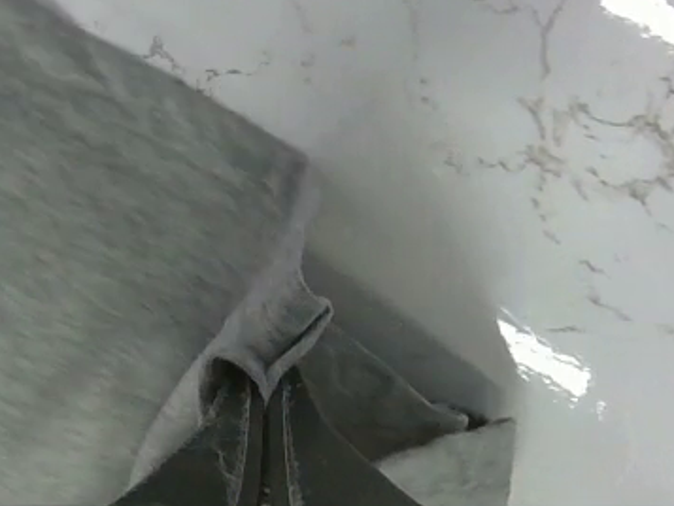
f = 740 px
**Question:** Estimate how far the spot at (476,53) lies from the spot at (25,389) in the physical scene. Measure in cm. Round it. Answer in JSON.
**Answer:** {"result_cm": 19}

**Question:** In this picture, how far from the camera is the spot at (476,53) in cm? Round it. Answer in JSON.
**Answer:** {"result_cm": 20}

**Question:** How far apart are the spot at (316,112) and the spot at (514,229) in real space, point to point in cm? Round it. Answer in JSON.
**Answer:** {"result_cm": 7}

